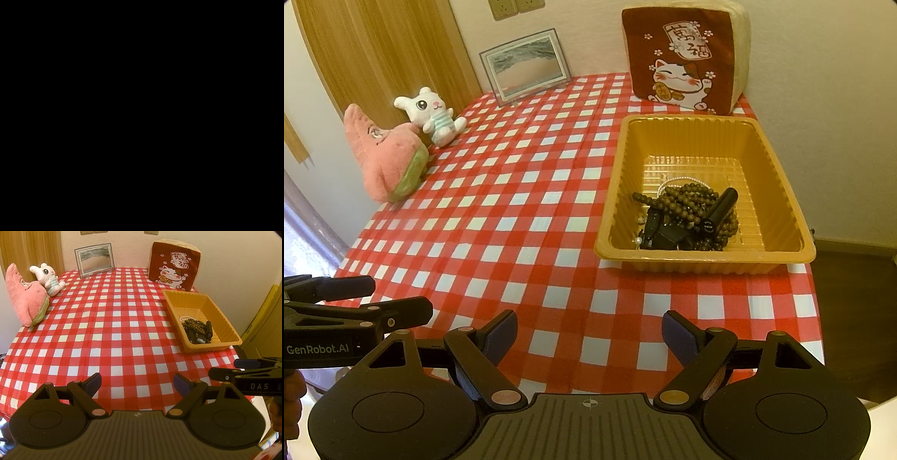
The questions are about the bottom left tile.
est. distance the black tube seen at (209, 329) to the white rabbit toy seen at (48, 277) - 63.3 centimetres.
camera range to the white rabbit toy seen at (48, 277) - 40.4 centimetres.
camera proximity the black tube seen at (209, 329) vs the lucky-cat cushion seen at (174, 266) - The black tube.
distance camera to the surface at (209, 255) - 64.5 centimetres.
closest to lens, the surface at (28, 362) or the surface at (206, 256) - The surface at (28, 362).
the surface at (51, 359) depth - 29.1 centimetres.
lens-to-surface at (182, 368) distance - 30.9 centimetres.
